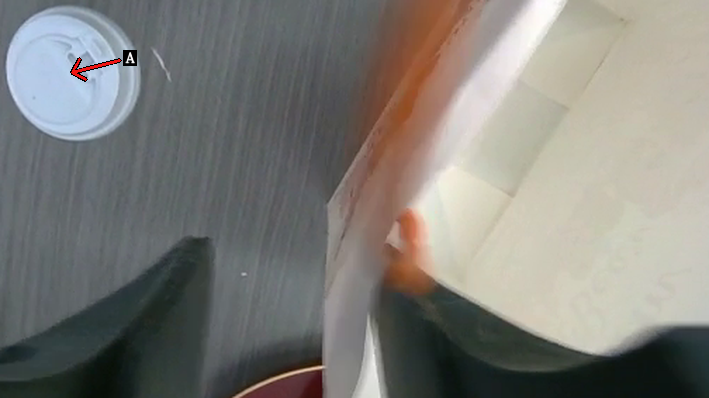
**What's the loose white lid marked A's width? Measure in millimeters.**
I'd estimate 87 mm.

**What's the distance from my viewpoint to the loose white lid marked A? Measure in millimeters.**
362 mm from the camera.

